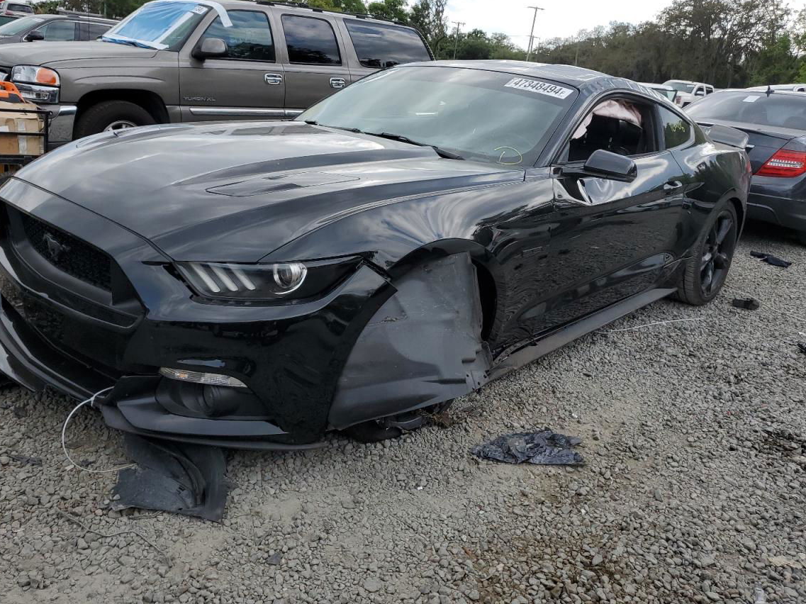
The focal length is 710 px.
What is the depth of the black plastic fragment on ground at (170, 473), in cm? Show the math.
Endpoints: (118, 472), (228, 489)
Physical size ≈ 37.7 cm
Size in the image = √((228 - 118)² + (489 - 472)²) = 111 px
Depth = focal length · physical size / size in the image = 710 · 37.7 / 111 = 241.1 cm
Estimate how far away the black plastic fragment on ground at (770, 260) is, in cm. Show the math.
Endpoints: (750, 251), (788, 267)
Physical size ≈ 40.0 cm
Size in the image = √((788 - 750)² + (267 - 251)²) = 41 px
Depth = focal length · physical size / size in the image = 710 · 40.0 / 41 = 692.7 cm
